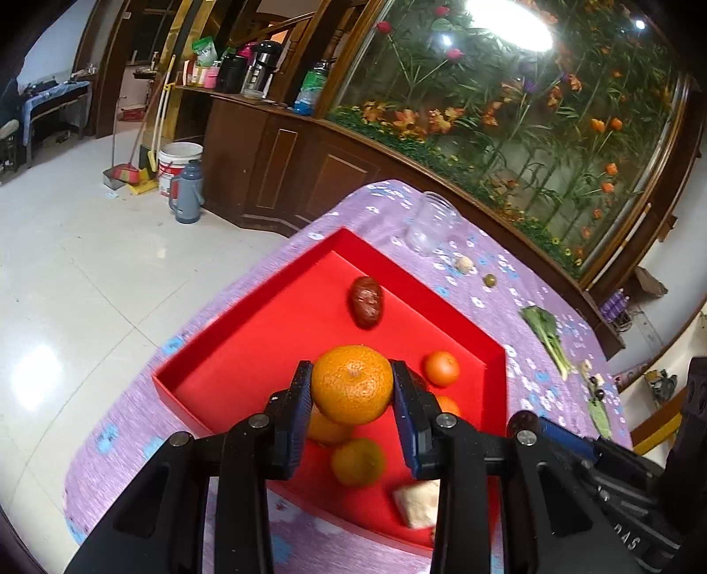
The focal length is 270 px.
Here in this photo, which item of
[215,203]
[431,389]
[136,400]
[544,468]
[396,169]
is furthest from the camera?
[215,203]

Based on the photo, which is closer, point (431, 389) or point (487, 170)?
point (431, 389)

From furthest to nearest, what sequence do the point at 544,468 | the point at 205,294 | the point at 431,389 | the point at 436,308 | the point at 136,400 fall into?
the point at 205,294 → the point at 436,308 → the point at 431,389 → the point at 136,400 → the point at 544,468

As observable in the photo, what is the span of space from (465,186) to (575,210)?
70.6 centimetres

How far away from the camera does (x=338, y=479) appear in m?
0.132

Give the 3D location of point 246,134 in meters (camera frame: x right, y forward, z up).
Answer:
(-0.553, 1.158, 0.851)

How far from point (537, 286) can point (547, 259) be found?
846 millimetres

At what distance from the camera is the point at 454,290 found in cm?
39.1

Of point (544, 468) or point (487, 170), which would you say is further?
point (487, 170)

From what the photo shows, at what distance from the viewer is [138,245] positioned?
1.090 m

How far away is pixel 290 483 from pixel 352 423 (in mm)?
73

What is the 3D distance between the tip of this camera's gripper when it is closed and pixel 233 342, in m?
0.094

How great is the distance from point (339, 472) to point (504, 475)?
99 mm

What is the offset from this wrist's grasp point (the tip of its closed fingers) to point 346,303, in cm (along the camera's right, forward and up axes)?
(-0.6, 12.5, 2.9)

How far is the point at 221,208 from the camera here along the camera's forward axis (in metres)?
1.456

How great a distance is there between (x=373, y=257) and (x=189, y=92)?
1.921m

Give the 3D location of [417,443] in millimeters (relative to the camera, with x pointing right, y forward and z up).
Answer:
(19, 70, -43)

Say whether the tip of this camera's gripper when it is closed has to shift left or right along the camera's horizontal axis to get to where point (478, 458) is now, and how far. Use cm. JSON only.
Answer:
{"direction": "right", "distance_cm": 3.4}

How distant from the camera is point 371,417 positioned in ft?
0.339

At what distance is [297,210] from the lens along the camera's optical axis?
1530 mm

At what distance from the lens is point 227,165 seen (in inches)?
50.85

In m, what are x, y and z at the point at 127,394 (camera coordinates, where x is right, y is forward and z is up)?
(-0.144, 0.121, -0.062)

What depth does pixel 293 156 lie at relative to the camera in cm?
131.3

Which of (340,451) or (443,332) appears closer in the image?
(340,451)

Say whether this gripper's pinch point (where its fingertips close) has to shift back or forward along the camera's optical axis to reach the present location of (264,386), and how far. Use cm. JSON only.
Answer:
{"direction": "forward", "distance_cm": 3.5}

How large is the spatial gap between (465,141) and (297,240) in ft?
4.099

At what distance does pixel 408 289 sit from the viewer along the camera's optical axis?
0.953 ft
